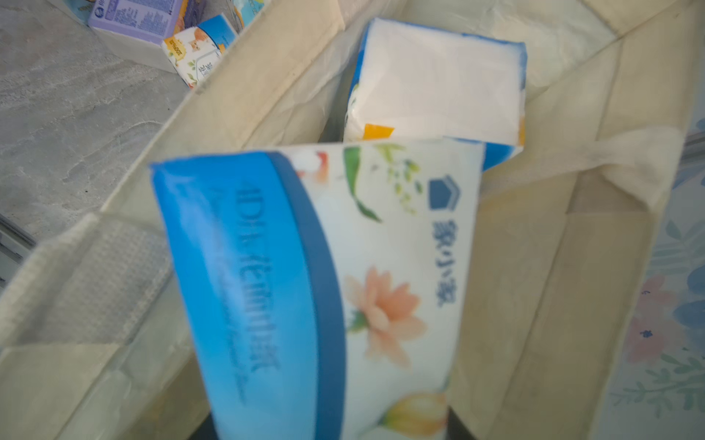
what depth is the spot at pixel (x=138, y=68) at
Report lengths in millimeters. Close to 368 mm.
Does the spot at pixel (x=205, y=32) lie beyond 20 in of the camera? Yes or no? no
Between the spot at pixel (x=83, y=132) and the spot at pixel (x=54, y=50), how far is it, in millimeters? approx 125 mm
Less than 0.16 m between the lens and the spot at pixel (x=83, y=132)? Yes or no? no
